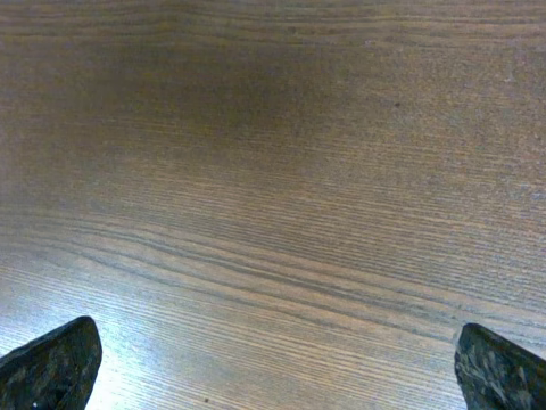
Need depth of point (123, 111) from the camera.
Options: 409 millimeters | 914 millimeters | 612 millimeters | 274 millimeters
274 millimeters

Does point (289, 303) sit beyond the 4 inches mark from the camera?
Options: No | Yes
Yes

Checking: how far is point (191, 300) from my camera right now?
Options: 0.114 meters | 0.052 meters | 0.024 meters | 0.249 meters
0.249 meters

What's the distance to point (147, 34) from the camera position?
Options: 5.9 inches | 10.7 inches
10.7 inches

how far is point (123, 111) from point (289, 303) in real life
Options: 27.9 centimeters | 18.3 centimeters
18.3 centimeters

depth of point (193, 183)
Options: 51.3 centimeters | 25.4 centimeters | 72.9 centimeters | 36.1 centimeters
25.4 centimeters

